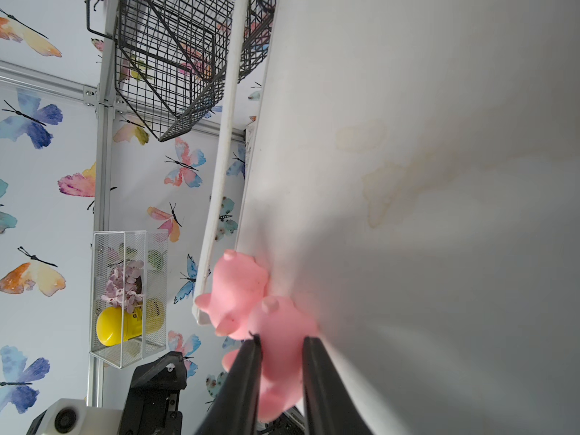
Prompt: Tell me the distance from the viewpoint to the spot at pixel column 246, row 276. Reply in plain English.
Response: The spot at pixel column 246, row 276 sits about 123 millimetres away.

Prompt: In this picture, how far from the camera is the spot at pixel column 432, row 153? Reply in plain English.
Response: Roughly 69 millimetres from the viewpoint.

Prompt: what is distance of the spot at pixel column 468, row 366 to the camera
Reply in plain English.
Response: Maybe 68 millimetres.

